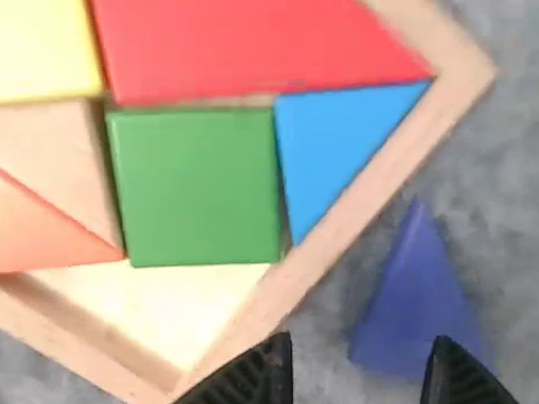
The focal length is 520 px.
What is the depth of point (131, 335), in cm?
13.8
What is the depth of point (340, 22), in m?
0.11
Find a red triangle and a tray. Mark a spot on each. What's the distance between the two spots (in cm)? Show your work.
Red triangle: pixel (244, 39), depth ≈ 10.8 cm
Tray: pixel (462, 76), depth ≈ 11.5 cm
Difference in the image plane ≈ 4.7 cm
Depth difference = 11.5 - 10.8 = 0.7 cm
Total distance = √(difference in the image plane² + depth difference²) = √(4.7² + 0.7²) = 4.8 cm
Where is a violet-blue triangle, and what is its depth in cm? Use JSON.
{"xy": [413, 302], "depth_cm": 13.9}
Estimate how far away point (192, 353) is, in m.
0.14
